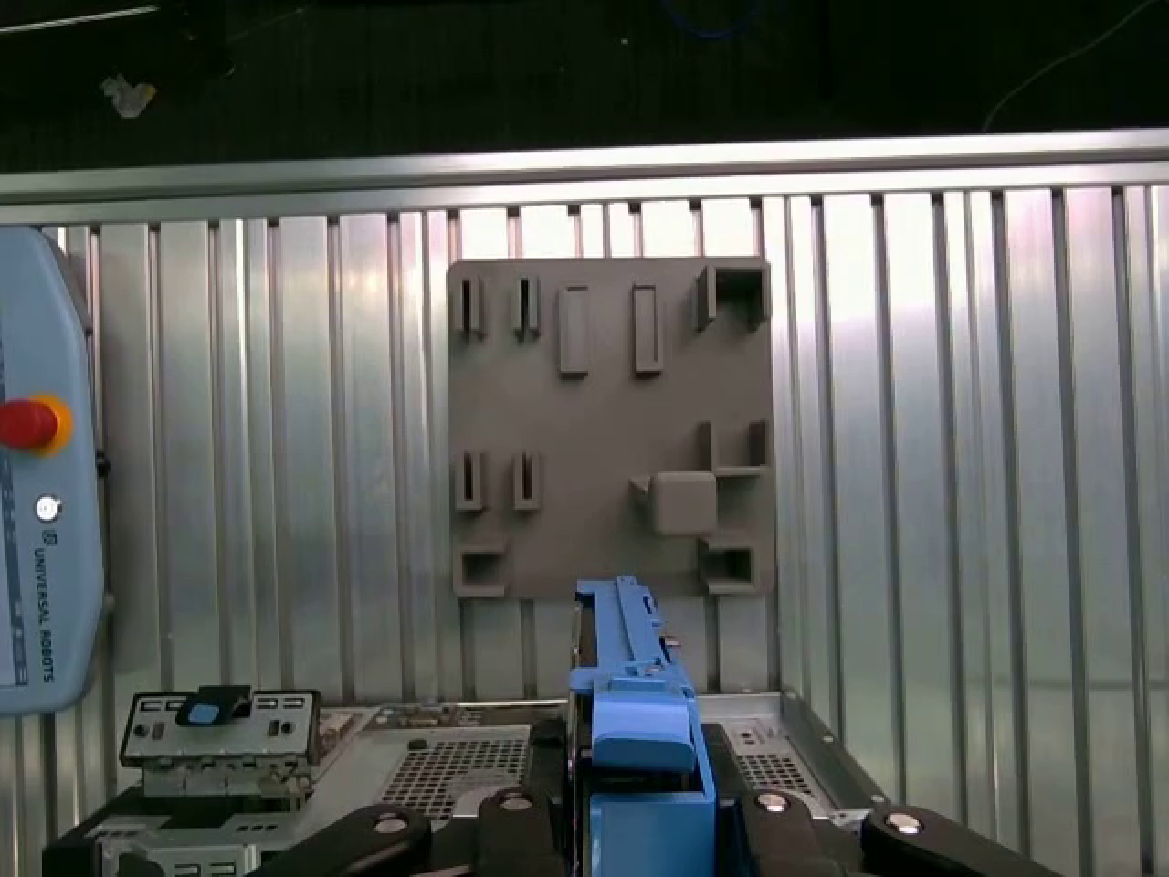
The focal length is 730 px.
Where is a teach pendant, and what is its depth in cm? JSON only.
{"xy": [37, 530], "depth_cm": 42.7}
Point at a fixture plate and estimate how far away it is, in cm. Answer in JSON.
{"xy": [612, 430], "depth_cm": 45.9}
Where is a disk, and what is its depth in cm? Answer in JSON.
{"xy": [631, 678], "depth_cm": 13.3}
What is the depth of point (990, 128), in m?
1.301
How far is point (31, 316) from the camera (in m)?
0.428
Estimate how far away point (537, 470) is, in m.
0.450
